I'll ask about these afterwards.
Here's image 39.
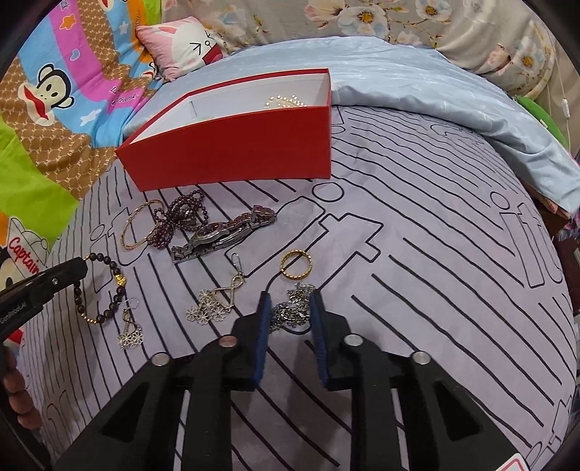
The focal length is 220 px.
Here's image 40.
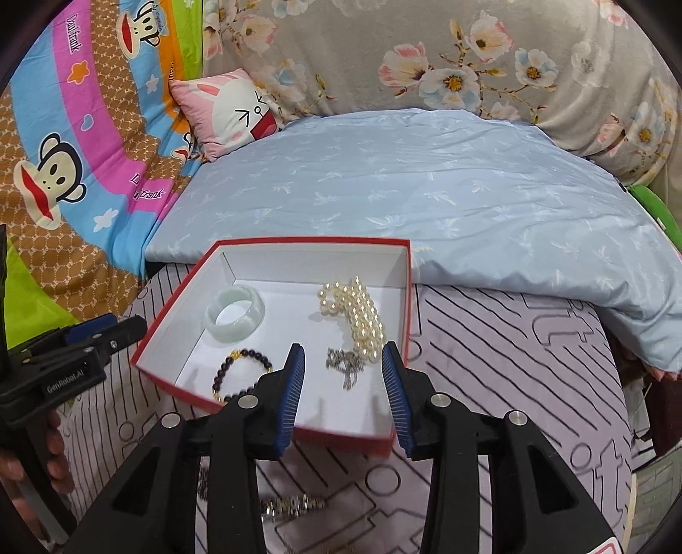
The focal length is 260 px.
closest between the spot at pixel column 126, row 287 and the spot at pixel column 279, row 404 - The spot at pixel column 279, row 404
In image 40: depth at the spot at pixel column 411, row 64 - 63.2 centimeters
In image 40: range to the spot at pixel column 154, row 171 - 51.5 centimeters
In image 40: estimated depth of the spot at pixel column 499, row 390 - 18.4 centimeters
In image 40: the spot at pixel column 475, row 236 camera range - 28.5 centimeters
